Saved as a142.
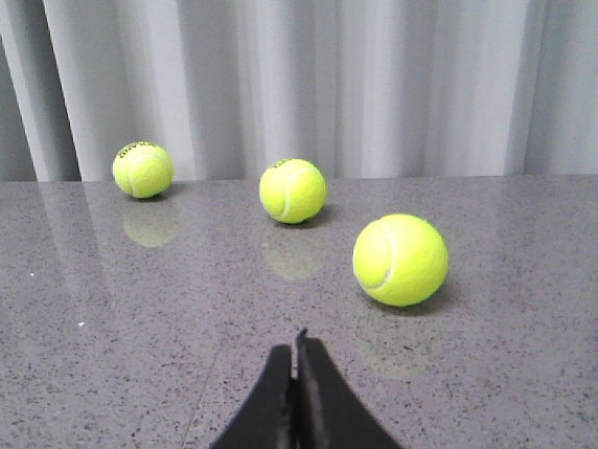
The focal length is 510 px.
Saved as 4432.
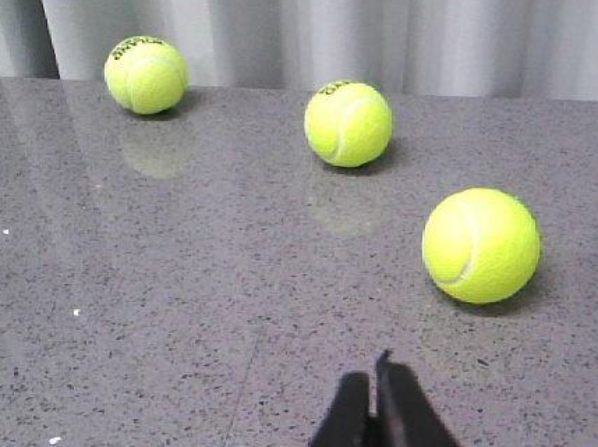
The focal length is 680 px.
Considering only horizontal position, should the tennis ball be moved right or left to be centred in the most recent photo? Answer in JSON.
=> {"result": "left"}
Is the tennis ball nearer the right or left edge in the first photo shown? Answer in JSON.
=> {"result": "right"}
